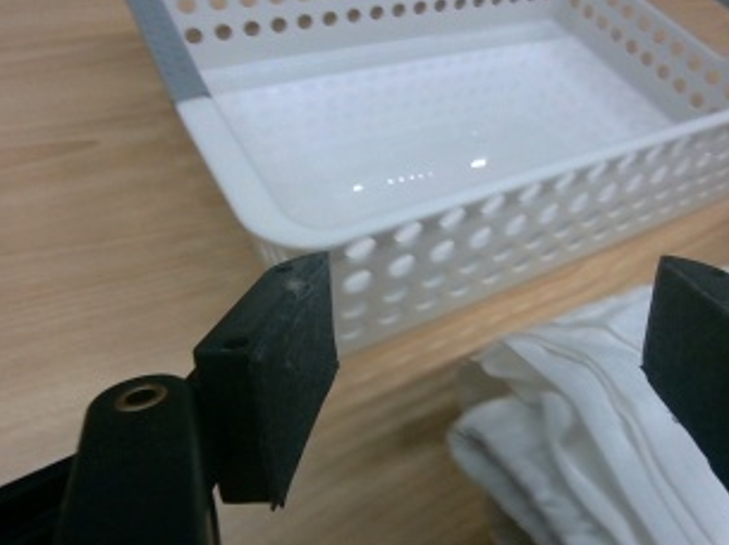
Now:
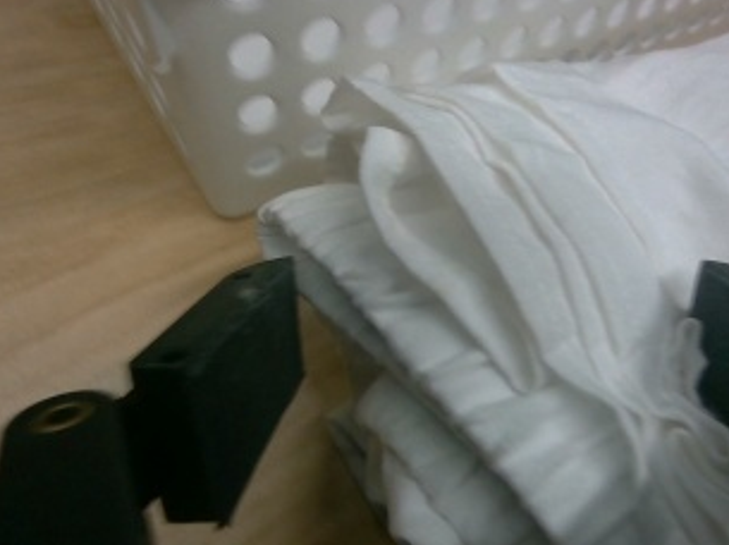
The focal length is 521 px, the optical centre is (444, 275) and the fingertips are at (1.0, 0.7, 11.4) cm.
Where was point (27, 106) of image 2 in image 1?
[182, 270]
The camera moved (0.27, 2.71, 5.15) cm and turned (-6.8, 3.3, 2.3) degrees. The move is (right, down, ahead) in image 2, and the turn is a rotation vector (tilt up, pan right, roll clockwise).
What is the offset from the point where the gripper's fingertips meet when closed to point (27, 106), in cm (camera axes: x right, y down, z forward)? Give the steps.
In image 1: (182, 270)
Lens distortion: small
With the camera's turn undone = (182, 270) rotated by (6.8, -3.3, -2.3) degrees = (140, 218)
Disparity in x = 140 - 27 = 113 px
Pixels from centre = 140 - 444 = -304 px
Depth = (focal length * move right - pixels from centre * move ahead) / disparity = (521 * 0.27 - (-304) * 5.15) / 113 = (140.67 - (-1565.6)) / 113 = 1706.27 / 113 = 15.1 cm
Right of the camera: about -12.2 cm
Down from the camera: about -5.0 cm
From the fingertips = (right, down, depth) - fingertips = (-12.2, -5.0, 15.1) - (1.0, 0.7, 11.4) = (-13.2, -5.7, 3.7) cm
Between the fingers? no
